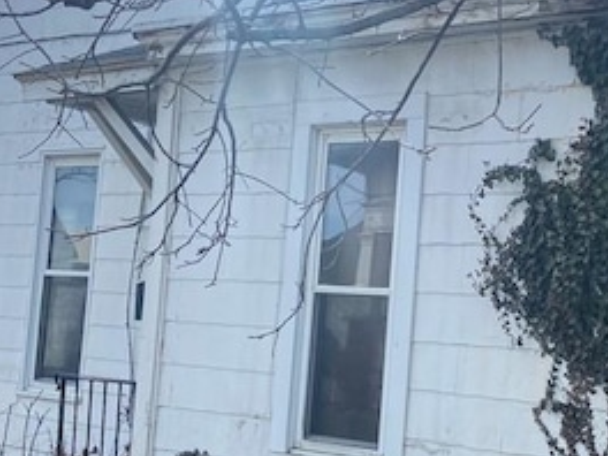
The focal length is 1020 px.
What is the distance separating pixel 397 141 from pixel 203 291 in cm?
171

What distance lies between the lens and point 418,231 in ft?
18.8

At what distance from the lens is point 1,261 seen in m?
9.87

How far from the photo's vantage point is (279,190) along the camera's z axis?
21.2 ft

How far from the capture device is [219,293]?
6693 millimetres

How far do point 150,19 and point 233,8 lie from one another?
464cm

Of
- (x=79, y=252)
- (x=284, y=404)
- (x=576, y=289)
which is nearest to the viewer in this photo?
(x=576, y=289)

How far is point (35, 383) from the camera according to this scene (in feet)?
31.0

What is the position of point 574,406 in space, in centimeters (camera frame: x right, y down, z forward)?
(135, 90, 497)

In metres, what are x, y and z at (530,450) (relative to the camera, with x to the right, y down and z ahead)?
(1.16, 1.14, 5.10)

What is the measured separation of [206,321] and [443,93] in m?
2.19

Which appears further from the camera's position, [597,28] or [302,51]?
[302,51]

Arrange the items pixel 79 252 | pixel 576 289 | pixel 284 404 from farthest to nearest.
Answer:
pixel 79 252
pixel 284 404
pixel 576 289

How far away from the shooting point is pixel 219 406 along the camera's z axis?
655 cm

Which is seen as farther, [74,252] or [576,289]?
[74,252]

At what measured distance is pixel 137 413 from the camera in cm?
706

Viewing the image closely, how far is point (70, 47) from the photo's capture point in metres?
9.89

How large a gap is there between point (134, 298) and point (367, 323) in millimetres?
3115

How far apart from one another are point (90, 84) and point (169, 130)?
0.83 meters

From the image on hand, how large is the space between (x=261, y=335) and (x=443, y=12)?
2.16 m

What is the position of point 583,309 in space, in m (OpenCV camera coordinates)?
(1.41, 0.41, 5.00)

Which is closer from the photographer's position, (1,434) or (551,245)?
(551,245)

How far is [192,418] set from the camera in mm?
6694
